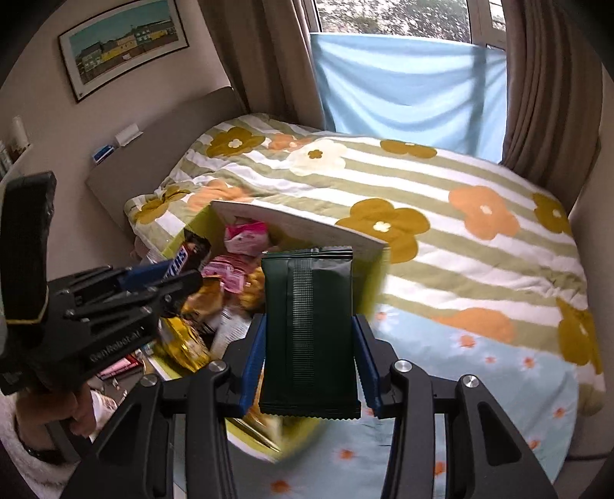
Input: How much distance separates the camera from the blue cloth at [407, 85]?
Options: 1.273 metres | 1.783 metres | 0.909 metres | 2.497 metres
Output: 0.909 metres
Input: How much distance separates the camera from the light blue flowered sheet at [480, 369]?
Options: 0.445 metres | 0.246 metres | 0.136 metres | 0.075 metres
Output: 0.246 metres
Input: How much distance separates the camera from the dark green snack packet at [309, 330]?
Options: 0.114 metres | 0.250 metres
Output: 0.114 metres
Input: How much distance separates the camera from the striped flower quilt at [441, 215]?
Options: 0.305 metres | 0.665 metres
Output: 0.665 metres
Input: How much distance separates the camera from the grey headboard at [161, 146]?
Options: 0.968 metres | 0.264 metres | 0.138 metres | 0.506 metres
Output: 0.968 metres
